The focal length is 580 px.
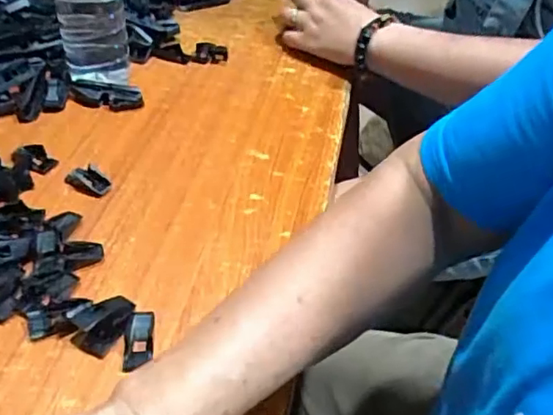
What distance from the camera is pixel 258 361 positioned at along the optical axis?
1.012ft

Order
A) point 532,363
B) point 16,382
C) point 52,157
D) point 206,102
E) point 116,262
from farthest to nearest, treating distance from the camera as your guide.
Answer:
point 206,102, point 52,157, point 116,262, point 16,382, point 532,363

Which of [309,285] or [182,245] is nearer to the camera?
[309,285]

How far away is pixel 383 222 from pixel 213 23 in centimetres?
49.0

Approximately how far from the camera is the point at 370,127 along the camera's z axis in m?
1.43

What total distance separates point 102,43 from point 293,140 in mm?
226

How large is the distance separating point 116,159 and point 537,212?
1.212 ft

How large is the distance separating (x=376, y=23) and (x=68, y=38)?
0.32 meters

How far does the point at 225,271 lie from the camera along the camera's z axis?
0.45 m

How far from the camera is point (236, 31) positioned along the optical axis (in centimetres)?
72.4

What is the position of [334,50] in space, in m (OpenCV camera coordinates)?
(0.066, -0.182, 0.647)

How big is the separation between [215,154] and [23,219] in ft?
0.57

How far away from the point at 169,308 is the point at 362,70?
1.136 feet

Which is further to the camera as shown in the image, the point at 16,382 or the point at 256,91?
the point at 256,91

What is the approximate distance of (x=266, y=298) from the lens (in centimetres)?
32.9

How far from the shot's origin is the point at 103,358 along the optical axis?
391 mm

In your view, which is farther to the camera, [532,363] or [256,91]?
[256,91]

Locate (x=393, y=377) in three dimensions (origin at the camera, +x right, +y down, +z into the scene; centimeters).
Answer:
(10.6, 15.1, 54.4)

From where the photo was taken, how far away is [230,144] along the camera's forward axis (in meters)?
0.56

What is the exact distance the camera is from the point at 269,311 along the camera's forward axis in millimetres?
323

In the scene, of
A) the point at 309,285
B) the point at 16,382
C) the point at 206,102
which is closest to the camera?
the point at 309,285

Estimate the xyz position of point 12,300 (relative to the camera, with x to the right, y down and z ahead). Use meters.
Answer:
(-0.184, 0.063, 0.418)

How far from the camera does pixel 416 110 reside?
902mm
